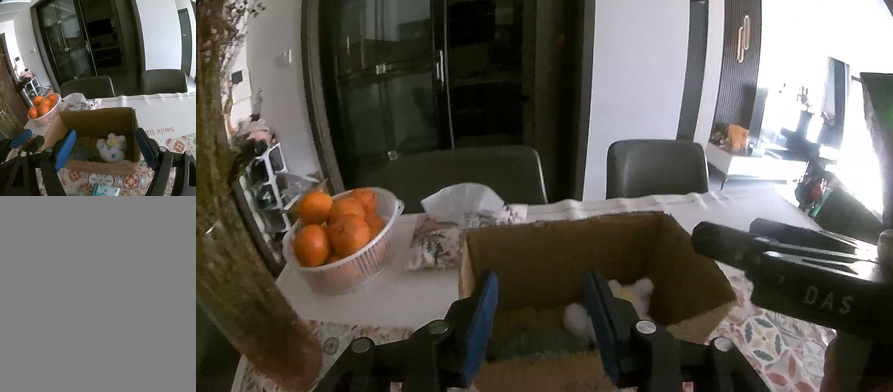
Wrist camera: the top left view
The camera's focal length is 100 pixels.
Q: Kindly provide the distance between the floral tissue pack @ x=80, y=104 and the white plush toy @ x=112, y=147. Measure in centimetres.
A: 27.7 centimeters
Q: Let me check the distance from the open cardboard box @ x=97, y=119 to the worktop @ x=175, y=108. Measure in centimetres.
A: 38.8 centimeters
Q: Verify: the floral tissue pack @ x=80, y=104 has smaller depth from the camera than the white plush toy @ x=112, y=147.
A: nope
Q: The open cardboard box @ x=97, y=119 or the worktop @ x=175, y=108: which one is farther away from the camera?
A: the worktop
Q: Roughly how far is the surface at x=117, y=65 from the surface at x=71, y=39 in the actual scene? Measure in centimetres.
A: 85.3 centimeters
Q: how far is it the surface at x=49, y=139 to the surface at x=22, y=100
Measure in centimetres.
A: 203.3 centimeters
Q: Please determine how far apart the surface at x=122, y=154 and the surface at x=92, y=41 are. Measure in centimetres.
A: 149.5 centimeters
